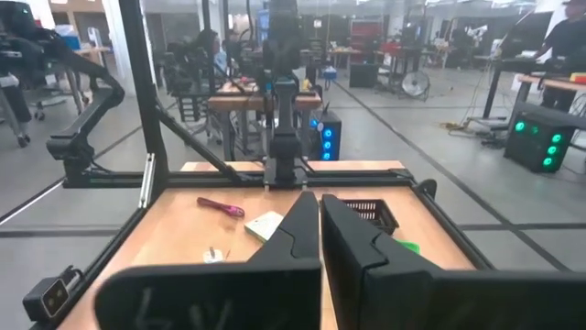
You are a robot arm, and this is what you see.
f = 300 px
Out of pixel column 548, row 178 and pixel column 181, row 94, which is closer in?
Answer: pixel column 181, row 94
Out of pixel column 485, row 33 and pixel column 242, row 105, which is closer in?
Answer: pixel column 242, row 105
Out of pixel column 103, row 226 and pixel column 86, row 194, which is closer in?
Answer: pixel column 103, row 226
